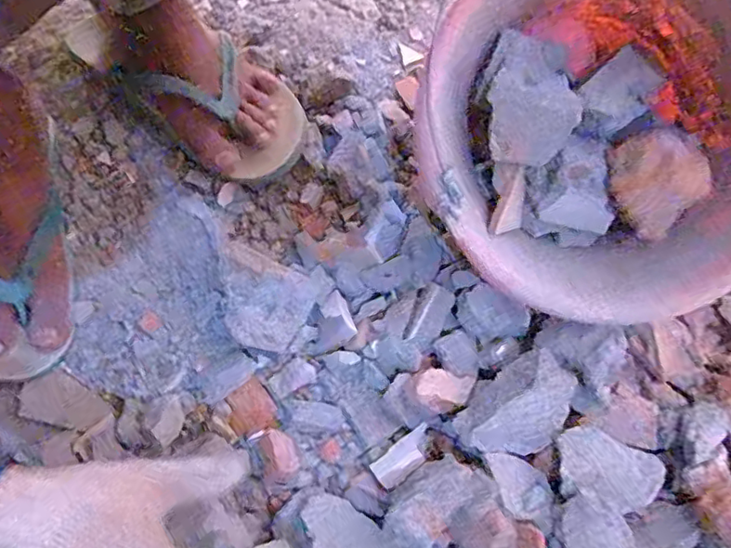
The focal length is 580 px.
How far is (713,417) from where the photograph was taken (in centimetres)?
41.5

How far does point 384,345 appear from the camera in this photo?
0.47m

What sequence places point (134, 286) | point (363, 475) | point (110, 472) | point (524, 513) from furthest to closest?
point (134, 286) > point (363, 475) > point (524, 513) > point (110, 472)

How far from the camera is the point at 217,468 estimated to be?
1.207 ft

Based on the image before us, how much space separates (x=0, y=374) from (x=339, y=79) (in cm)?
41.2

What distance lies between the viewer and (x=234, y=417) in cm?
47.0

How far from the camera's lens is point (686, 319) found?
49.5 cm

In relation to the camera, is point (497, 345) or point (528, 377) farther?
point (497, 345)

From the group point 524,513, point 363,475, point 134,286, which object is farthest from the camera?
point 134,286

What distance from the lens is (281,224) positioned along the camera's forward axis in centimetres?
53.7

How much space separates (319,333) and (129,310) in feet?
0.56

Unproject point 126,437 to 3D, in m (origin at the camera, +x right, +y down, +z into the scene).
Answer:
(-0.193, 0.132, 0.459)

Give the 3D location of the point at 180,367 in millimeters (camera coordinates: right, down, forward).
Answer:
(-156, 79, 482)

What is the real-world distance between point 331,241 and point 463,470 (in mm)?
230

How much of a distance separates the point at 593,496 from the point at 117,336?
39.0 cm

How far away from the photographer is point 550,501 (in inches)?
15.61

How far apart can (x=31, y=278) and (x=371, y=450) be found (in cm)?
32.5

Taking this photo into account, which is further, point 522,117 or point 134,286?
point 134,286

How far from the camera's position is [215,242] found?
1.723 ft

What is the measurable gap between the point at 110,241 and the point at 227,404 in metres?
0.19

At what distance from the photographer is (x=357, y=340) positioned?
1.593 ft

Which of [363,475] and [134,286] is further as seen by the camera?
[134,286]

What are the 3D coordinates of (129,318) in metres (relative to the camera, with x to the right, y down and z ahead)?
(-0.207, 0.039, 0.499)
